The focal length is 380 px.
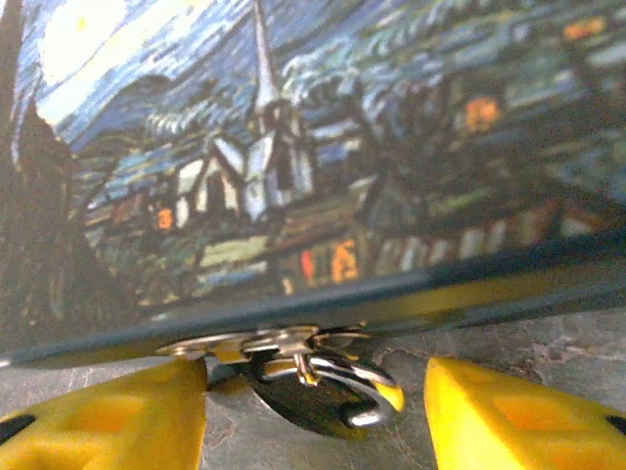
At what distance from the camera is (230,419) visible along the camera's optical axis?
117 millimetres

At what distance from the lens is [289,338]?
0.226 ft

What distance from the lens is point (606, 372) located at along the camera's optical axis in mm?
82

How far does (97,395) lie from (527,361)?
92mm

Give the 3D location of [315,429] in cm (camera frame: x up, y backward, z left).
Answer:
(-5.4, -10.3, 0.0)

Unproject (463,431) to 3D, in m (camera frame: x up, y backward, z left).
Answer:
(-0.038, -0.073, -0.028)

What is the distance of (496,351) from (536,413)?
0.069 feet

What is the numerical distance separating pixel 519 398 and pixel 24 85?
11.2 centimetres

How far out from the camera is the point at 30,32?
3.04 inches

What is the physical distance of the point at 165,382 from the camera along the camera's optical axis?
77mm

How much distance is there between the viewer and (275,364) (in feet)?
0.306

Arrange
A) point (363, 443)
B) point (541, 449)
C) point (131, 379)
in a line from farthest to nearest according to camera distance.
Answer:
point (363, 443) → point (131, 379) → point (541, 449)

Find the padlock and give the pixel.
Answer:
(313,387)

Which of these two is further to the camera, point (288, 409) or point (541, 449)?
point (288, 409)

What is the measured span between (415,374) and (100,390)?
72 millimetres

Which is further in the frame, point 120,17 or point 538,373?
point 538,373

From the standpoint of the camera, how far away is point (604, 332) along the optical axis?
8.4 cm

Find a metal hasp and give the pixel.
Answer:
(254,345)

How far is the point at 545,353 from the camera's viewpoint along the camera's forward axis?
0.287 ft
